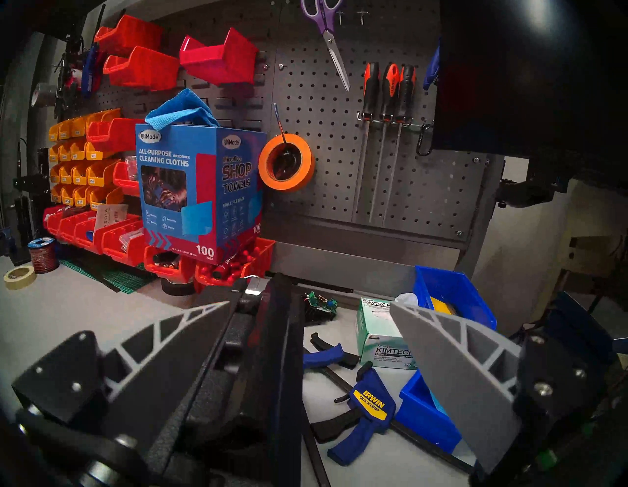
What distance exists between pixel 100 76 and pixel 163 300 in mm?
750

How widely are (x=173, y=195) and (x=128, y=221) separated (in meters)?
0.347

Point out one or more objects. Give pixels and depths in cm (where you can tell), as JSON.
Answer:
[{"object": "Kimtech box", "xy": [378, 337], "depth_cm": 40.6}, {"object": "latch", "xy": [254, 284]}]

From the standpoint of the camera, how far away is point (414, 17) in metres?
0.378

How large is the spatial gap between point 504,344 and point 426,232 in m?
0.482

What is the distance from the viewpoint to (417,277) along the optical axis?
1.541 feet

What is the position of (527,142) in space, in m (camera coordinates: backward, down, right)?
(-0.180, -0.090, 0.199)

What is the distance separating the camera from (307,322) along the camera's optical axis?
522 mm

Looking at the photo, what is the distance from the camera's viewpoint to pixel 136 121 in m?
0.504

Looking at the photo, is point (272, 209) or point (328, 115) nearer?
point (328, 115)

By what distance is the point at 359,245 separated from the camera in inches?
21.67

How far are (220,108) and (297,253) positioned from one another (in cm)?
38.7

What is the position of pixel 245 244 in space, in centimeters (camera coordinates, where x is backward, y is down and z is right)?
(-52.2, 0.7, -14.1)

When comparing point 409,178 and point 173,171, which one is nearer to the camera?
point 173,171

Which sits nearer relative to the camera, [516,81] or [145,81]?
[516,81]

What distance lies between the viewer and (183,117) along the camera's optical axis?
37.2cm

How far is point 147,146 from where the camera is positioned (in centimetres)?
38.2

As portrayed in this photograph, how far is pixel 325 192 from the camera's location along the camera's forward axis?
0.529m
